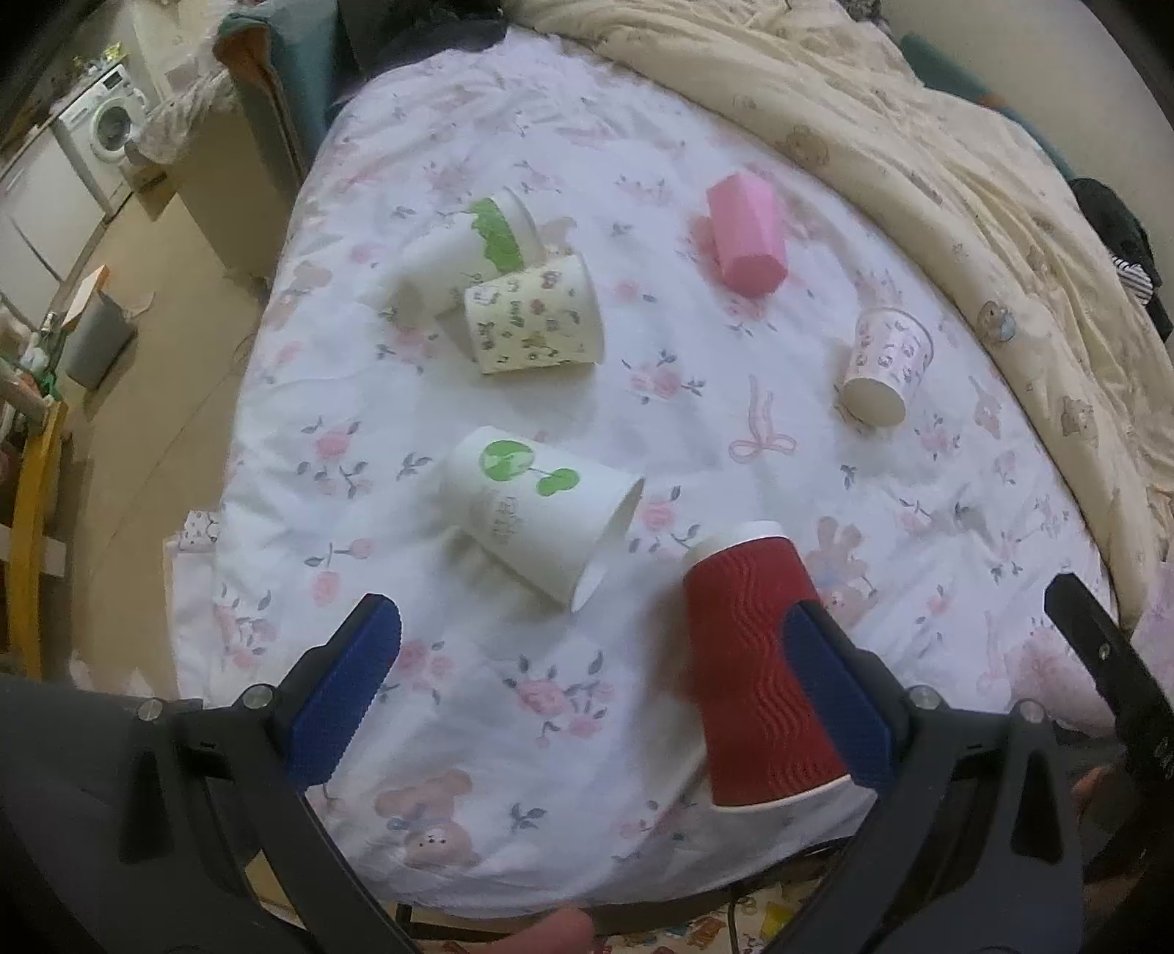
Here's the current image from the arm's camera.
- If a flashlight at the pink cartoon cup at [894, 346] were aimed straight at the green-print cup at [548, 511], which way across the photo would its beam point, right or left? Return JSON.
- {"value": "left"}
- If the image is given a quarter turn counterclockwise, would the pink cartoon cup at [894, 346] end up below or above the green-print cup at [548, 511]? Return JSON.
- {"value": "above"}
- If the camera may only move in a straight line, which of the pink cartoon cup at [894, 346] or the red ribbed paper cup at [772, 756] is the longer trip to bump? Return JSON.
- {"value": "the pink cartoon cup"}
- If paint floods the photo upward from the bottom, does the pink cartoon cup at [894, 346] stay clear of it longer than the green-print cup at [548, 511]? Return JSON.
- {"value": "yes"}
- Which side should I shove the red ribbed paper cup at [772, 756] from, right or left, so it slides out of the frame across the closer side edge? Return JSON.
- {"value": "left"}
